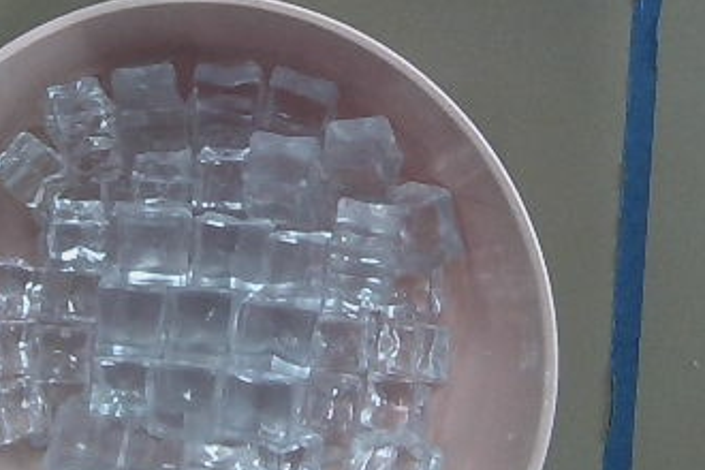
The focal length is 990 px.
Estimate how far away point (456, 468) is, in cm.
31.1
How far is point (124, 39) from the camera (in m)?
0.305
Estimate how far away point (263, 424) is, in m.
0.322
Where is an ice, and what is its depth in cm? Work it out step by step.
Position in the image: (300, 103)
Opposite edges: (266, 95), (331, 116)
Span in pixels = √((331 - 266)² + (116 - 95)²) = 68 px
Actual span ≈ 2.3 cm
Depth = focal length · actual span / span in pixels = 990 · 2.3 / 68 = 33.5 cm
